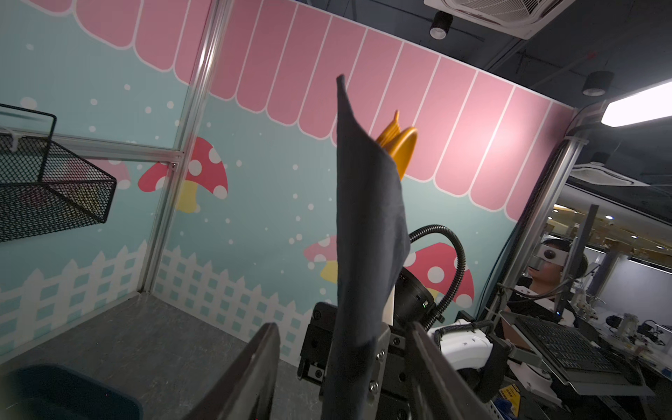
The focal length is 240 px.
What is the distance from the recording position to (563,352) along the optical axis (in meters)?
0.569

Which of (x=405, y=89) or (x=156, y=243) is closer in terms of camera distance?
(x=405, y=89)

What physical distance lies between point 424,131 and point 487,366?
20.31 inches

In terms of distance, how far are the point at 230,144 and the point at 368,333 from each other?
0.762 m

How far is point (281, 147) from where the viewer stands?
0.707 meters

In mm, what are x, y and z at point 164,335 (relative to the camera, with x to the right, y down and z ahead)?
(-484, 341, 644)

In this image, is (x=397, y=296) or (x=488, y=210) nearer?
(x=397, y=296)

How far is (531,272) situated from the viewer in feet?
2.154

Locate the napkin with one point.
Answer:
[367, 236]

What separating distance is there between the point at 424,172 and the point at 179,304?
0.895m

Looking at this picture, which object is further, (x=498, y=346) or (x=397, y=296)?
(x=498, y=346)

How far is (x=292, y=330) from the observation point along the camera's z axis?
756 mm

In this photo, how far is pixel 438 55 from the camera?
631 mm

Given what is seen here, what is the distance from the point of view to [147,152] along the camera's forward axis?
61.9 centimetres

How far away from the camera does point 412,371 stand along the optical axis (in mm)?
87

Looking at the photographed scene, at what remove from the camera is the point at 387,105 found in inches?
25.91

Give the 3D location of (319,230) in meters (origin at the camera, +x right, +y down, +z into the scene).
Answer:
(-0.064, 0.077, 0.715)

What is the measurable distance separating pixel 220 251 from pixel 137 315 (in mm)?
260
